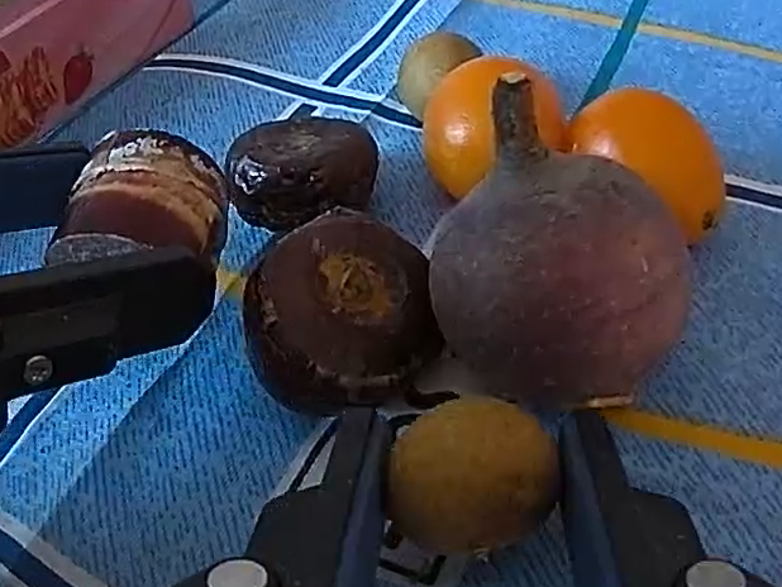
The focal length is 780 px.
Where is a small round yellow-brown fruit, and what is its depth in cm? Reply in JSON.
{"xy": [473, 475], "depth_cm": 10.7}
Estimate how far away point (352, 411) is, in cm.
11.3
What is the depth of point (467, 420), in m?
0.112
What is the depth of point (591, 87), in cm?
23.6
